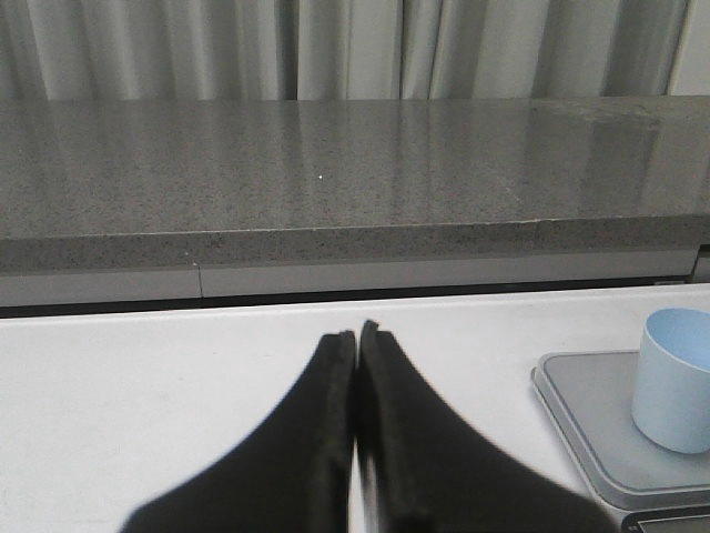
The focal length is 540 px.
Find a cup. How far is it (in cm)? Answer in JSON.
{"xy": [671, 393], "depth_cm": 37.6}
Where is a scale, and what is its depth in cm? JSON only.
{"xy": [655, 488], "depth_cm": 36.7}
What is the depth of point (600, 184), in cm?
70.4
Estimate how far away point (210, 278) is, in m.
0.599
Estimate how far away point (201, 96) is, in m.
1.126
